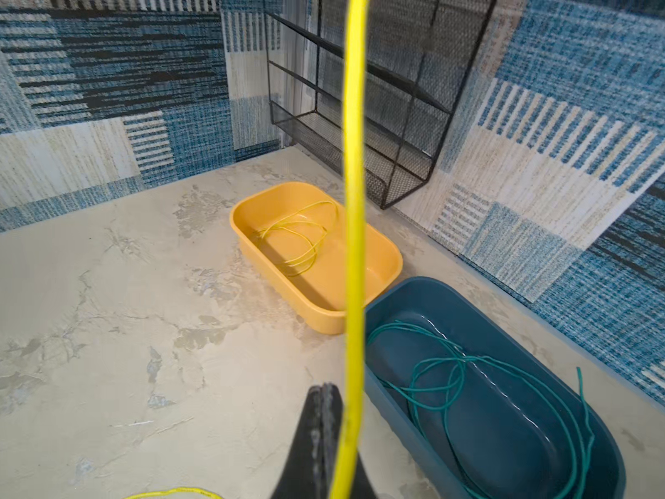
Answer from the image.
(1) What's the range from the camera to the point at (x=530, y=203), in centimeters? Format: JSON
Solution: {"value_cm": 42.6}
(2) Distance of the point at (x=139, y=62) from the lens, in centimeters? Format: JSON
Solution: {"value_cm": 46.5}
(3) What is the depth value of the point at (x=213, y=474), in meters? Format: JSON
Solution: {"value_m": 0.260}
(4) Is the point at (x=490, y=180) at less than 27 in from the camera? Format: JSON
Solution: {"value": true}
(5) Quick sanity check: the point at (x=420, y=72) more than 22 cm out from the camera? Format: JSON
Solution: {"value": true}
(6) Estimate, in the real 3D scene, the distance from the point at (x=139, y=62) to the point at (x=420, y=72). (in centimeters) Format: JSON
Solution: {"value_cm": 46.9}
